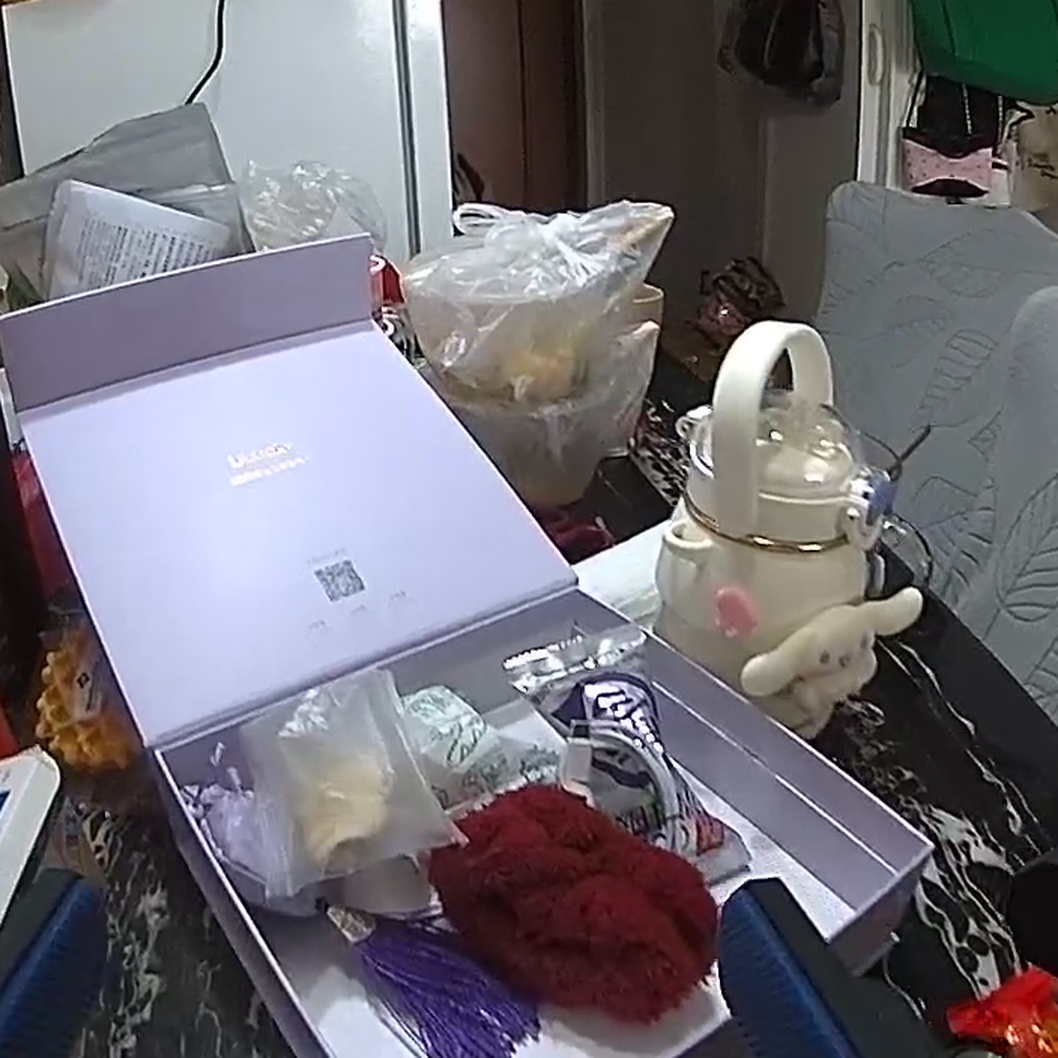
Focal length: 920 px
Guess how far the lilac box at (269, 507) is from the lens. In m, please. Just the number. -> 0.448
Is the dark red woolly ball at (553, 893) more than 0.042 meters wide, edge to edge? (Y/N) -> Y
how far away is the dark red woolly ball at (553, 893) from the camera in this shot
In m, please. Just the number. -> 0.304
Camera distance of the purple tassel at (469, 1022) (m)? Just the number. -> 0.311
